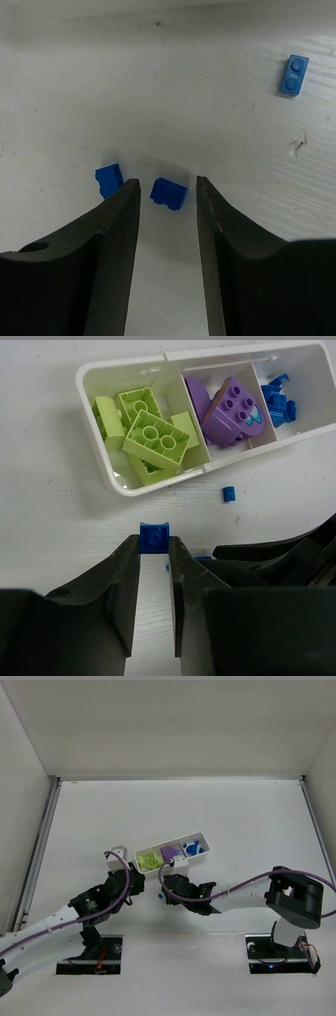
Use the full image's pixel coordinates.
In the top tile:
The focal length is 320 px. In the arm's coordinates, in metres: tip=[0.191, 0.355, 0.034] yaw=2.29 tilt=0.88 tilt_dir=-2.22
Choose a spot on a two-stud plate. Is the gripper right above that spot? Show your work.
Two-stud plate: pixel (293, 75)
Where the gripper would land: (170, 183)
Error right in the image ≈ 0.056 m
Error up in the image ≈ 0.047 m
Image right, in the arm's axes = (cos(yaw), sin(yaw)) = (cos(2.29), sin(2.29)) = (-0.659, 0.752)
Image up, in the arm's axes = (-sin(yaw), cos(yaw)) = (-0.752, -0.659)
Move = error right × image right + error up × image up = 0.056 × (-0.659, 0.752) + 0.047 × (-0.752, -0.659) = (-0.072, 0.011) m
New position = tip + move = (0.191, 0.355) + (-0.072, 0.011) = (0.119, 0.366) m
Length of the move = √((-0.072)² + 0.011²) = 0.073 m
Lined up (within 0.02 m)? 0.073 ≥ 0.02, so no
